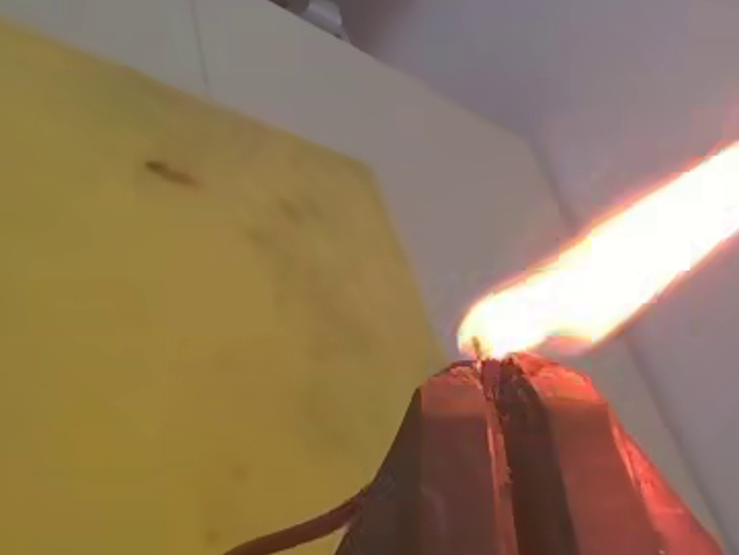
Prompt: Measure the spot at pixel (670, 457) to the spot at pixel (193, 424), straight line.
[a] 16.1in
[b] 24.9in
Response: [a] 16.1in

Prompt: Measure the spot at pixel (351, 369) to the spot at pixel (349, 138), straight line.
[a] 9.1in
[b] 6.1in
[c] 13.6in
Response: [a] 9.1in

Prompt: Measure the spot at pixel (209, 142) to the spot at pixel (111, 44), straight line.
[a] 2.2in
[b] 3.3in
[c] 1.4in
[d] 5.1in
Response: [b] 3.3in

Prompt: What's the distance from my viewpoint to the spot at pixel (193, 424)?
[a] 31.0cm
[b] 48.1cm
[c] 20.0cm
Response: [a] 31.0cm

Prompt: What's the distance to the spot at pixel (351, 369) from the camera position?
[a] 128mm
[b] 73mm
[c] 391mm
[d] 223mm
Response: [c] 391mm

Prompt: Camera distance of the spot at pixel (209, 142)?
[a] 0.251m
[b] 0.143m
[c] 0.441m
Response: [c] 0.441m

